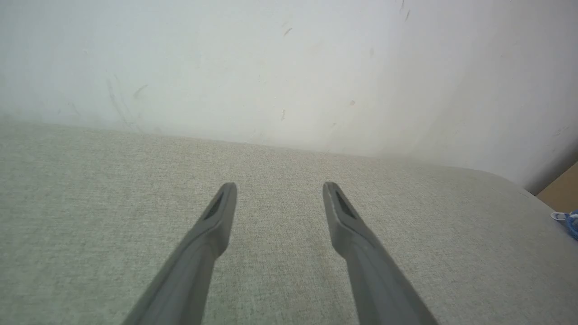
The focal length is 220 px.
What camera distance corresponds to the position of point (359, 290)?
0.065m

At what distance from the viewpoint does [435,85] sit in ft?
1.422

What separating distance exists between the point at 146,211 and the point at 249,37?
26.9cm

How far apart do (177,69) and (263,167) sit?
219mm

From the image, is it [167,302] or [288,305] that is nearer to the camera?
[167,302]

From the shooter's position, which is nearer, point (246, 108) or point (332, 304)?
point (332, 304)

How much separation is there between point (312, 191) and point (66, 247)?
17.0cm

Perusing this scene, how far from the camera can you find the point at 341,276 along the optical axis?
5.55 inches

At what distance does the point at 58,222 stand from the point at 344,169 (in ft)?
0.781

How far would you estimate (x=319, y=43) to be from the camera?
0.340m

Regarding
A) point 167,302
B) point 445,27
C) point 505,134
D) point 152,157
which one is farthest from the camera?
point 505,134

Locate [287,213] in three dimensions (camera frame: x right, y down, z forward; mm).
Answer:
(0, 45, 175)

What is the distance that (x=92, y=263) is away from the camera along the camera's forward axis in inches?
4.51

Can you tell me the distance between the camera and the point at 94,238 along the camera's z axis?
12.6 cm

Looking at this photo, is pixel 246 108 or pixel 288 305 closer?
pixel 288 305

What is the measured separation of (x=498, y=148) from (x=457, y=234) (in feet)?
1.988

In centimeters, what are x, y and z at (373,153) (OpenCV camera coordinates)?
(19.7, -0.6, 50.9)

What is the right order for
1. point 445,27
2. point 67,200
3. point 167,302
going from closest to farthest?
point 167,302 < point 67,200 < point 445,27

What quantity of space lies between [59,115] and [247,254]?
0.389 m

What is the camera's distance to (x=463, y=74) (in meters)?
0.430

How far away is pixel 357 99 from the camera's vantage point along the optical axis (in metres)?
0.418

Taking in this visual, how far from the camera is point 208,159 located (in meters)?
0.214

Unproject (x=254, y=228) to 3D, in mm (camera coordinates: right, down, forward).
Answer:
(-23, 51, 157)
